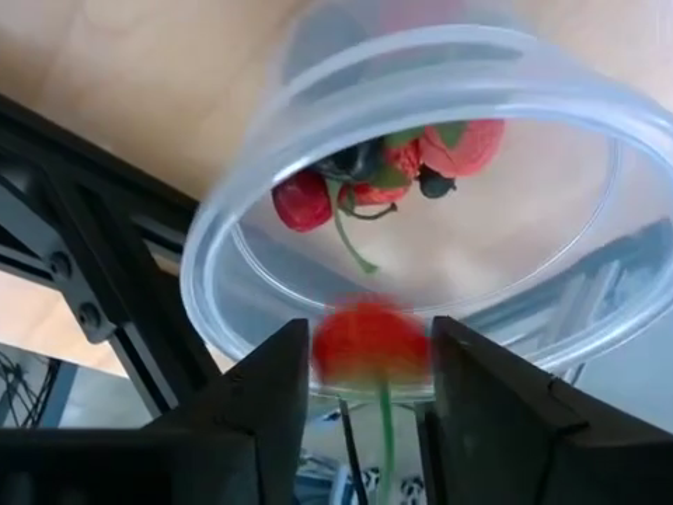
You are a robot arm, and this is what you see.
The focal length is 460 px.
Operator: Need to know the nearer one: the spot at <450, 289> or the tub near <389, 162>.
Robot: the tub near <389, 162>
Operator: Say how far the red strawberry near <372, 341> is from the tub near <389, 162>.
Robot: My estimate is 0.064 metres.
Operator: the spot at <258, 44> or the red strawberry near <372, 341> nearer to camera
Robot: The closer one is the red strawberry near <372, 341>.
